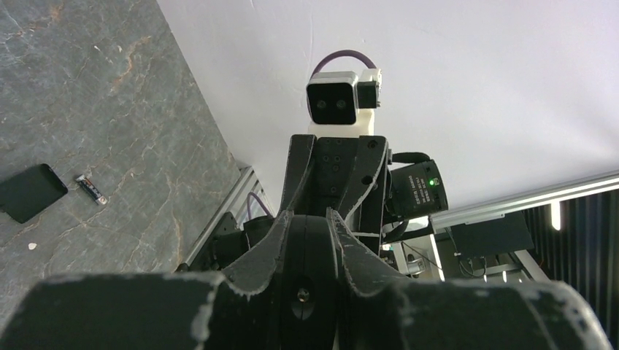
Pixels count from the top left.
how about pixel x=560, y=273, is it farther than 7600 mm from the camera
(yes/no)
no
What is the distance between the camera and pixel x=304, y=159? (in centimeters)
approx. 25.5 cm
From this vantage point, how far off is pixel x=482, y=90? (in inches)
approx. 27.6 in
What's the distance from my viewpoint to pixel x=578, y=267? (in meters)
approx. 3.201 m
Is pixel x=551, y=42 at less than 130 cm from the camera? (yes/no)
yes
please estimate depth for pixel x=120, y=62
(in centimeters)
approx. 47.8 cm
